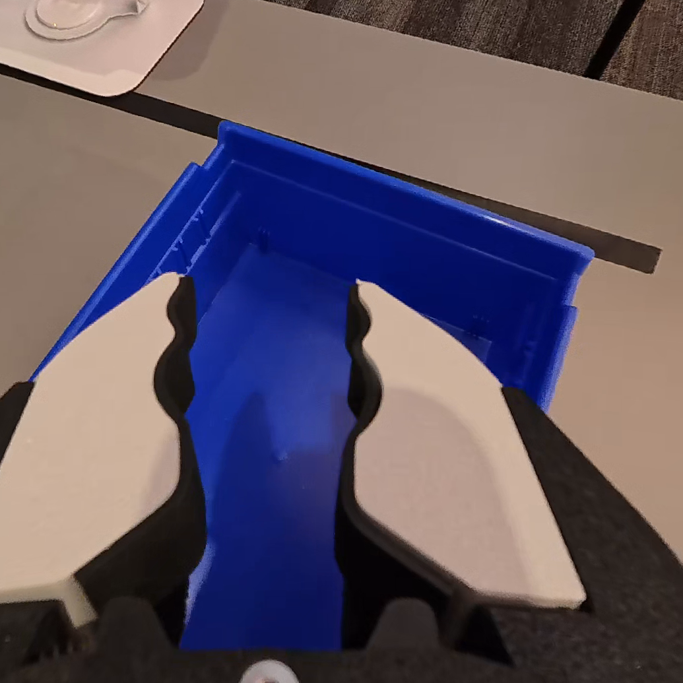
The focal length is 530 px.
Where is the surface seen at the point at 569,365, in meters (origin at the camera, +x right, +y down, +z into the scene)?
(0.142, 0.016, 0.366)

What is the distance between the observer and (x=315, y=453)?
325mm

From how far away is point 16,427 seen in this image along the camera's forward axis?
2.99 inches

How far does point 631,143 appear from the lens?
45.1 cm

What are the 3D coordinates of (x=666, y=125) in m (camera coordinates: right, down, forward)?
(0.254, -0.173, 0.461)

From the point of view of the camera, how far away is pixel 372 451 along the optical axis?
0.081m

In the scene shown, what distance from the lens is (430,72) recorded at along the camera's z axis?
47.3 cm

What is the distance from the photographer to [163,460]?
75 millimetres

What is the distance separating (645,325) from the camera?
0.383 metres

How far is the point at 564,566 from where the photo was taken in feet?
0.227

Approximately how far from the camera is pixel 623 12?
0.885 metres
